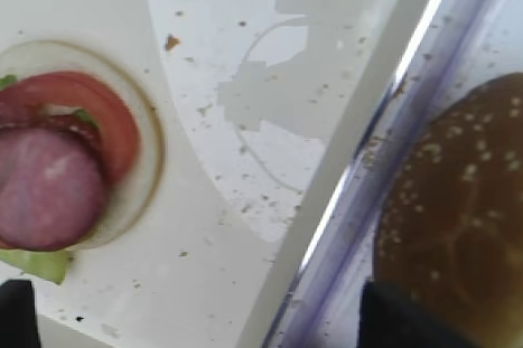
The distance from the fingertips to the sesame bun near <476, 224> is 0.08 m.
